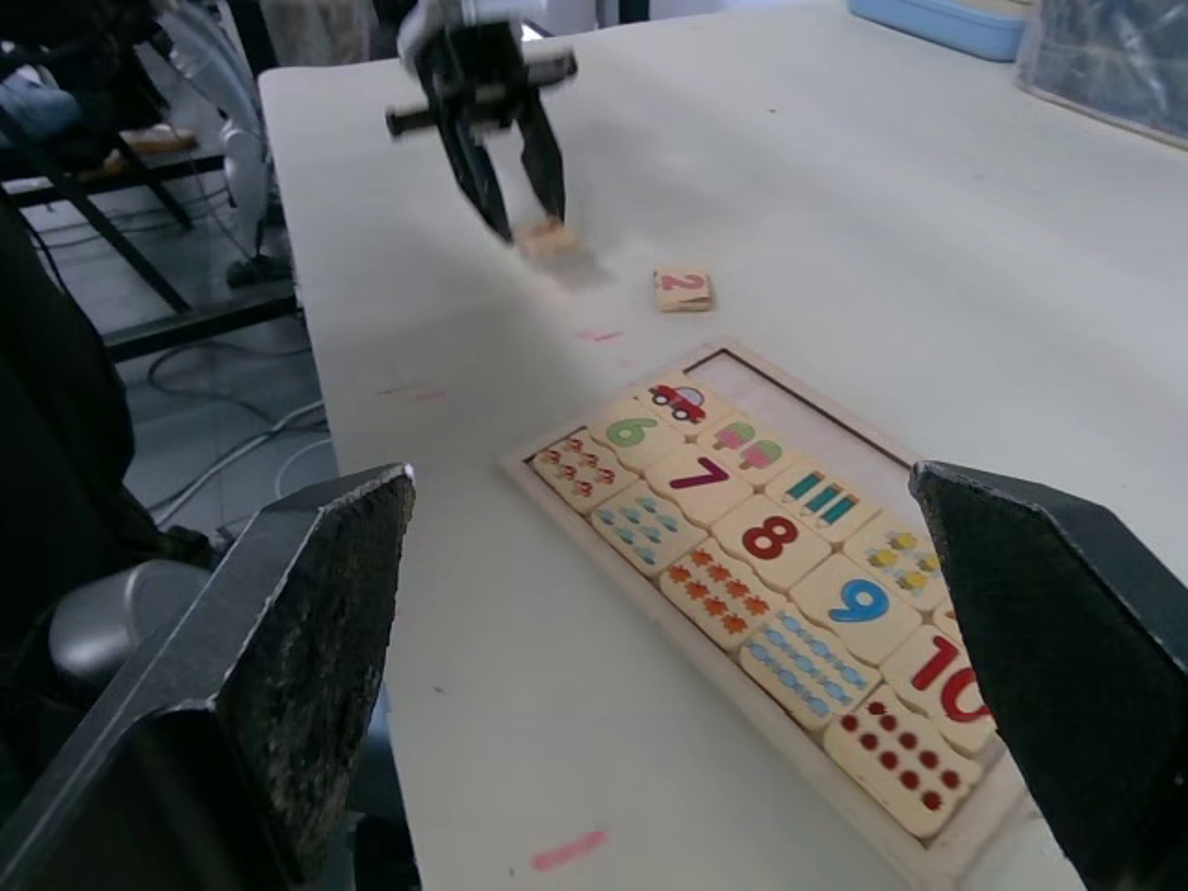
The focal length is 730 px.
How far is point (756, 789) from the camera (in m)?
0.197
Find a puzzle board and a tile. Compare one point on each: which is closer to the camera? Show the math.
Puzzle board: pixel (745, 509), depth: about 26.4 cm
Tile: pixel (836, 594), depth: about 23.7 cm
Comparison: 23.7 < 26.4
Closer to the camera: tile
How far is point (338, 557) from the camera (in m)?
0.076
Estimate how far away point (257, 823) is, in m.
0.059
